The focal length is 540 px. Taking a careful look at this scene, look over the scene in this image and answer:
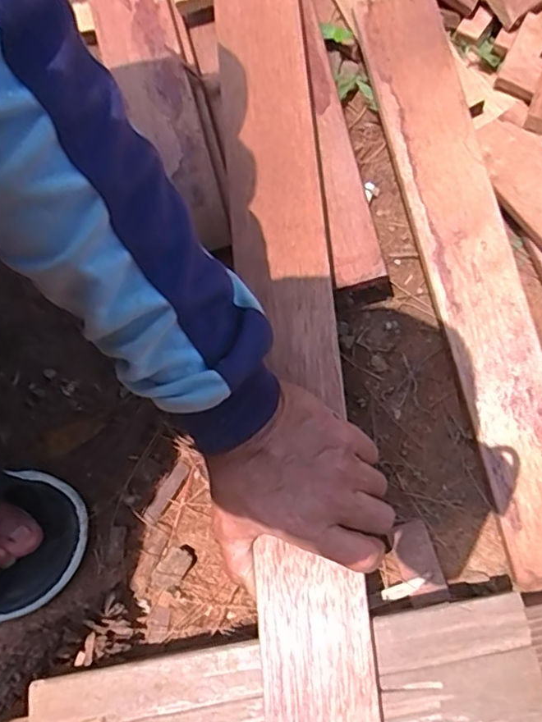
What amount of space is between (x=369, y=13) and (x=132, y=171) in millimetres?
319

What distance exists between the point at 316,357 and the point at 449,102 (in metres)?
0.23

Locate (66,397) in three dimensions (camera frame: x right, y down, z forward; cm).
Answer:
(-16.1, 3.1, 45.0)

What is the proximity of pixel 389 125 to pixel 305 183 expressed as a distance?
87 millimetres

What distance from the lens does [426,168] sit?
1.374 ft

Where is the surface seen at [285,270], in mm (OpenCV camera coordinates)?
(11, -61, 384)

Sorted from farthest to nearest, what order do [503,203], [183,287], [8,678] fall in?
[503,203]
[8,678]
[183,287]

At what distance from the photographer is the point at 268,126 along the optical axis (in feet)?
1.39

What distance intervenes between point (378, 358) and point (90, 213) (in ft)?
0.85

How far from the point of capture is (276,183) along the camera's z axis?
410 millimetres

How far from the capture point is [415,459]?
400mm

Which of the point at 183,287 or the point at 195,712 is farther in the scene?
the point at 195,712

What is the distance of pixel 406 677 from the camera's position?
29.9 centimetres

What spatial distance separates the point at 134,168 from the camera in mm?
235

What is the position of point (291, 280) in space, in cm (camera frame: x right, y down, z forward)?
(1.5, -5.4, 38.1)

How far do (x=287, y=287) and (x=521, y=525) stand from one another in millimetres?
234

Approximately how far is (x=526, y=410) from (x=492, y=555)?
0.357 feet

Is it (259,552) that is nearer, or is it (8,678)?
(259,552)

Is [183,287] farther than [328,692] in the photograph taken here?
No

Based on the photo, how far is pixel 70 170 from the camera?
21.3 centimetres

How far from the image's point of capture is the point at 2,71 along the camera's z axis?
0.19 m

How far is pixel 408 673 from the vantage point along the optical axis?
11.79 inches

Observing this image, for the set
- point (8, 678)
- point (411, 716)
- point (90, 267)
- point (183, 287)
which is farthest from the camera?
point (8, 678)
